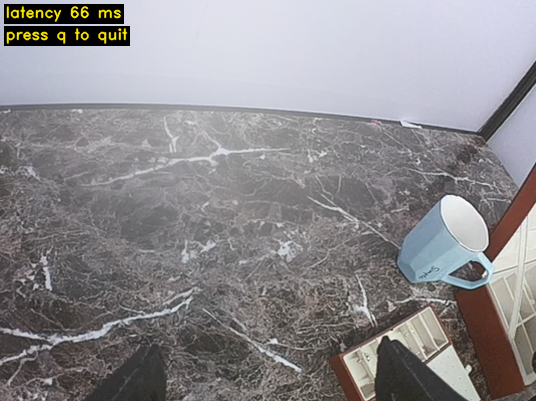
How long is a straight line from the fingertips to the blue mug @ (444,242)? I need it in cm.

Roughly 32.6 cm

